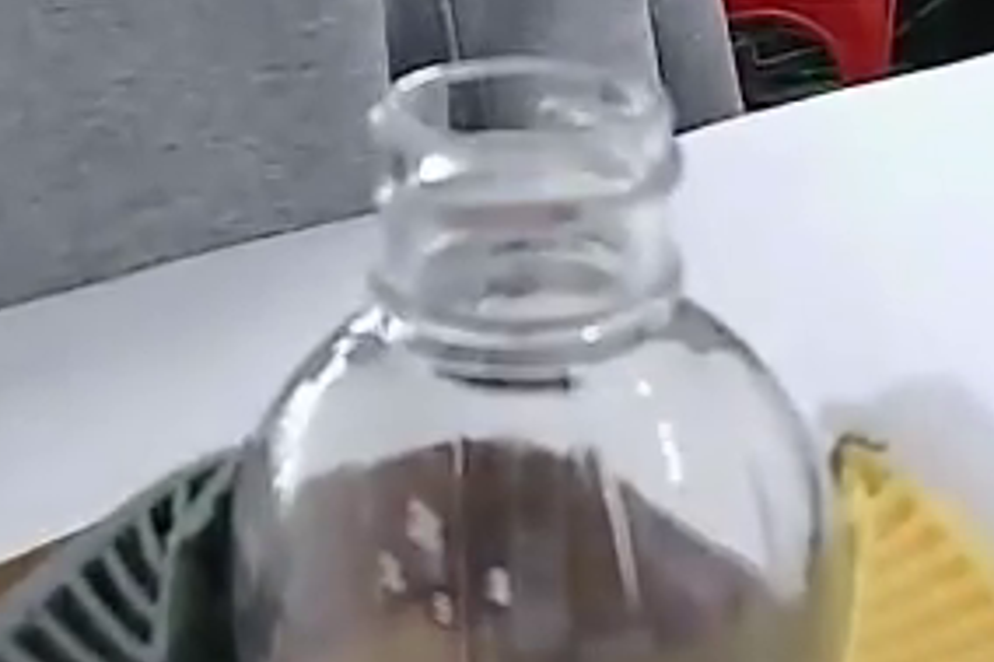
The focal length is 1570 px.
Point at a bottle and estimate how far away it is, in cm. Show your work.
Location: (530, 569)
Endpoints: (236, 528), (824, 528)
Size in the image = 824 − 236 = 588 px
Physical size ≈ 4.2 cm
Depth = focal length × physical size / size in the image = 1570 × 4.2 / 588 = 11.2 cm
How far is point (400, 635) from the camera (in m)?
0.11
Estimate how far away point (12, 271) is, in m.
0.51
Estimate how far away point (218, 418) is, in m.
0.46
